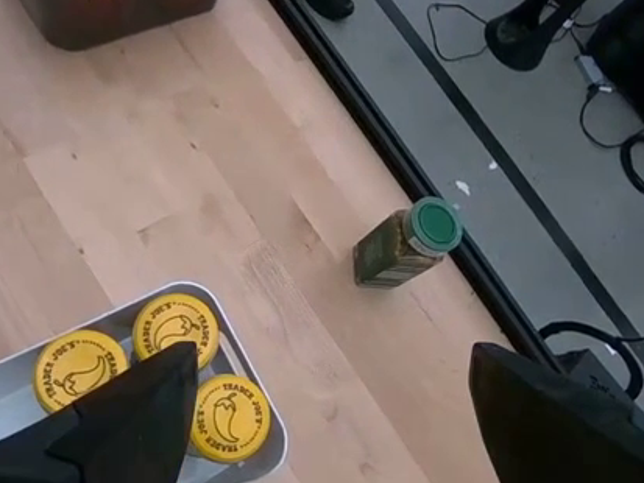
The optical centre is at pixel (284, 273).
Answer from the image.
Give the green-lidded spice jar's coordinates in the camera frame, in cm, with axes x right, y down, z forward.
(9.3, -2.5, 38.1)
